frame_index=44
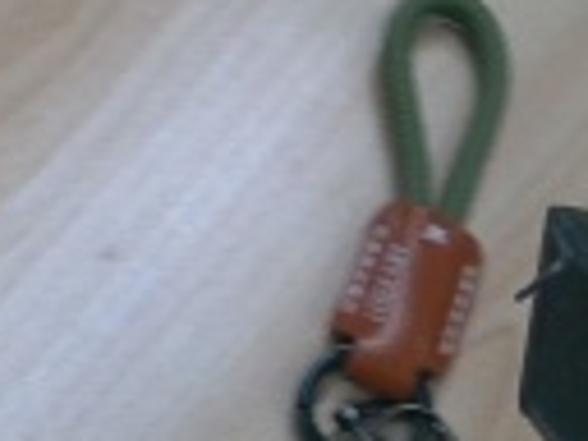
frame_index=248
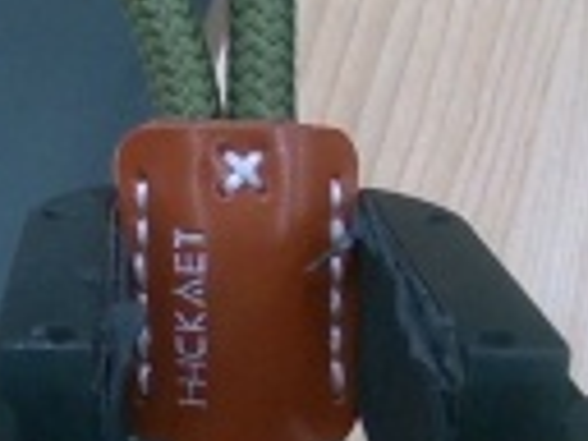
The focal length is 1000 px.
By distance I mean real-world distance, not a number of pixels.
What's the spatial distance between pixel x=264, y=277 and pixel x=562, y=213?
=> distance from pixel x=264, y=277 to pixel x=562, y=213 is roughly 24.6 centimeters
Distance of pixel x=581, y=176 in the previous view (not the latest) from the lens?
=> The z-distance from the camera to pixel x=581, y=176 in the previous view (not the latest) is 24.1 centimeters.
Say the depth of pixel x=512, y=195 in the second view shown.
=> Pixel x=512, y=195 in the second view shown has a depth from the camera of 32.2 centimeters.
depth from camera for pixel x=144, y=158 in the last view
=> The distance from the camera to pixel x=144, y=158 in the last view comes out to 9.2 centimeters.
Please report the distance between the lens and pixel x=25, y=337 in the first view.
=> Measured from the camera, pixel x=25, y=337 in the first view is 19.7 centimeters away.
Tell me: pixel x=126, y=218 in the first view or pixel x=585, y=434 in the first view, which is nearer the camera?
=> Of pixel x=585, y=434 in the first view and pixel x=126, y=218 in the first view, the one nearer the lens is pixel x=585, y=434 in the first view.
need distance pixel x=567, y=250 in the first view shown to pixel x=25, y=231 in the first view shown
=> Pixel x=25, y=231 in the first view shown lies at a distance from pixel x=567, y=250 in the first view shown of about 13.3 centimeters.
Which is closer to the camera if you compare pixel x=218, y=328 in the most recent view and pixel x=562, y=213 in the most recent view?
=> Between pixel x=218, y=328 in the most recent view and pixel x=562, y=213 in the most recent view, the lens is nearest to pixel x=218, y=328 in the most recent view.
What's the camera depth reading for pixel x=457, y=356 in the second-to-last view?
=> The camera depth at pixel x=457, y=356 in the second-to-last view is 20.6 centimeters.
